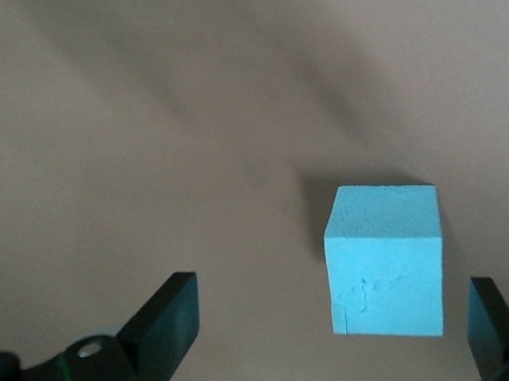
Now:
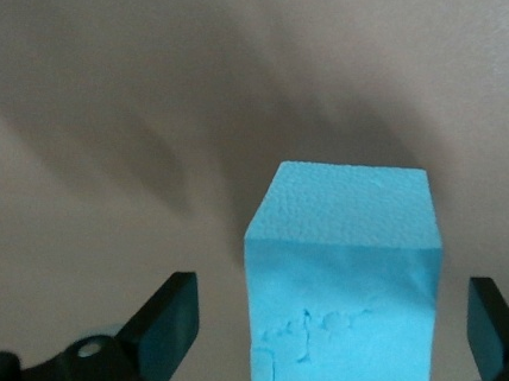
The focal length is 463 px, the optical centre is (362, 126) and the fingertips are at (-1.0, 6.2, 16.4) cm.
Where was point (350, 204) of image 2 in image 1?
[385, 213]
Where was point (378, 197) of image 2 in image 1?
[403, 207]
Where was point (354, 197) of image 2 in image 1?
[388, 208]
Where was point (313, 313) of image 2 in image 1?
[367, 280]
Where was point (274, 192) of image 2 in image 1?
[336, 208]
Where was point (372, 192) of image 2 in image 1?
[399, 204]
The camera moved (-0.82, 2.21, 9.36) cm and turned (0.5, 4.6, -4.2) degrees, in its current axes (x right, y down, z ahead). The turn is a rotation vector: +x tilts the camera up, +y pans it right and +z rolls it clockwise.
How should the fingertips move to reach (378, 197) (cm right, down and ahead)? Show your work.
In image 1: (403, 207)
Lens distortion: small, but there's too little parallax to triangulate reliably
Depth: about 15.6 cm
Right of the camera = (x - centre x) * depth / focal length = (378 - 362) * 15.6 / 463 = 0.5 cm
Down from the camera = (y - centre y) * depth / focal length = (197 - 126) * 15.6 / 463 = 2.4 cm
Offset = (right, down, depth) - fingertips = (0.5, 2.4, 15.6) - (-1.0, 6.2, 16.4) = (1.5, -3.8, -0.8) cm
Between the fingers? no
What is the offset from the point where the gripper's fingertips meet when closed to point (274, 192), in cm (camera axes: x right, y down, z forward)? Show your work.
In image 1: (336, 208)
Lens distortion: small
With the camera's turn undone = (336, 208) rotated by (-0.5, -4.6, 4.2) degrees = (292, 209)
Disparity in x = 292 - 274 = 18 px
Pixels from centre = 292 - 362 = -70 px
Depth = (focal length * move right - pixels from centre * move ahead) / disparity = (463 * (-0.82) - (-70) * 9.36) / 18 = (-379.66 - (-655.2)) / 18 = 275.54 / 18 = 15.3 cm
Right of the camera = (x - centre x) * depth / focal length = (274 - 362) * 15.3 / 463 = -2.9 cm
Down from the camera = (y - centre y) * depth / focal length = (192 - 126) * 15.3 / 463 = 2.2 cm
Offset = (right, down, depth) - fingertips = (-2.9, 2.2, 15.3) - (-1.0, 6.2, 16.4) = (-1.9, -4.0, -1.1) cm
Between the fingers? no
